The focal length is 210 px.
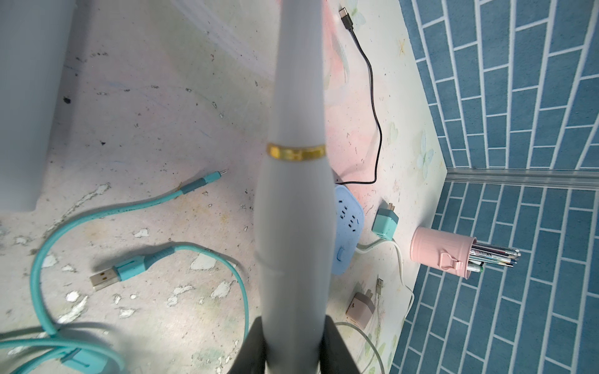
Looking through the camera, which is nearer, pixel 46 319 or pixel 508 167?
pixel 46 319

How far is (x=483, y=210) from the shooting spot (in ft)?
2.067

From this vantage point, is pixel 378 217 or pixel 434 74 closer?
pixel 378 217

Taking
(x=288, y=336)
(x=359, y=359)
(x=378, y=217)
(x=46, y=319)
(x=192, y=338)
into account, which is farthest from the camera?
(x=359, y=359)

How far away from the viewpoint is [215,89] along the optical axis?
17.4cm

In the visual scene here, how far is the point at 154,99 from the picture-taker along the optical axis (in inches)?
5.85

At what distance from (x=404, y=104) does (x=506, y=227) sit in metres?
0.481

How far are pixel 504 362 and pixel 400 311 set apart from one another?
237 mm

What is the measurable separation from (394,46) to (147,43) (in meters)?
0.371

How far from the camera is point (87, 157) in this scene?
0.428 feet

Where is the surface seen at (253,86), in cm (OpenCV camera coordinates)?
(-3.7, -10.0, 19.6)

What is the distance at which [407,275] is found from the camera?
0.551 metres

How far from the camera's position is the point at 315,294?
6.8 cm

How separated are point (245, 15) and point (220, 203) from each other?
0.509ft

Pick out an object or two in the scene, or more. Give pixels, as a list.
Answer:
- teal cable (97, 213)
- pale grey electric toothbrush (294, 227)

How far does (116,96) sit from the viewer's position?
13.5 centimetres

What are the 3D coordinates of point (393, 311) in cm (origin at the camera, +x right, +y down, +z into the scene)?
(24.9, 25.6, 51.6)

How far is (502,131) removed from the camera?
0.488 m
